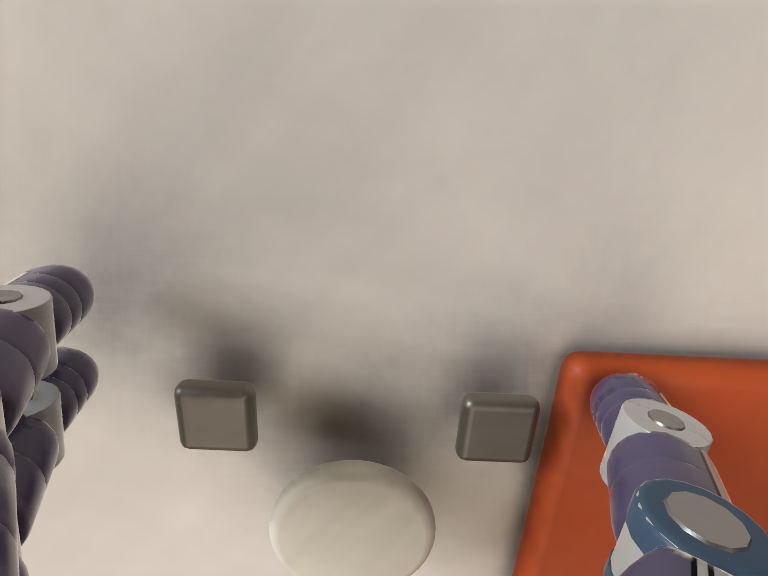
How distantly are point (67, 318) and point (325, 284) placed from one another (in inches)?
2.46

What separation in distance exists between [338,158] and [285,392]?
7.5 cm

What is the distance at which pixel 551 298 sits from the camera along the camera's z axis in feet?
0.450

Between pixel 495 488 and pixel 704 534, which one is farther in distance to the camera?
pixel 495 488

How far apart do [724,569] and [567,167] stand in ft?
0.300

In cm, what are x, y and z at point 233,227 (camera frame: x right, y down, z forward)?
(-4.2, -1.7, 12.9)

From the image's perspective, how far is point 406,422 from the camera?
0.154m

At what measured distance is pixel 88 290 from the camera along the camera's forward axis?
0.376ft

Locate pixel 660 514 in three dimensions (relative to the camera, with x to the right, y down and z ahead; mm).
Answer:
(44, 36, 74)

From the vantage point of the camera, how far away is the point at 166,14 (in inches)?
4.31

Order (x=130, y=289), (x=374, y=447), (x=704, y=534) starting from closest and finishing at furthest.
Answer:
(x=704, y=534)
(x=130, y=289)
(x=374, y=447)

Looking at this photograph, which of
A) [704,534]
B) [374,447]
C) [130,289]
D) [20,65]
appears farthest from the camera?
[374,447]

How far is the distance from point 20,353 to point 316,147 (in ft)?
0.253

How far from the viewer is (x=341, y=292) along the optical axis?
13.6 centimetres

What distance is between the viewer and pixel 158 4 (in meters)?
0.109

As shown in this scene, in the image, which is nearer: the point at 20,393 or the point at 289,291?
the point at 20,393

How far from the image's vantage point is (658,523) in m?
0.073

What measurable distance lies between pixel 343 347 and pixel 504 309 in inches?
1.97

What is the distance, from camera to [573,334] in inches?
5.58

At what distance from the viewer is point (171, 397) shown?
15.0 centimetres

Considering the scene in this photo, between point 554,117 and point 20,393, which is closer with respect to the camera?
point 20,393

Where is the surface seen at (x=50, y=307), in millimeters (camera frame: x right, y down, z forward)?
(-68, 4, 95)

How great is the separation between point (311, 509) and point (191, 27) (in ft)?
0.413
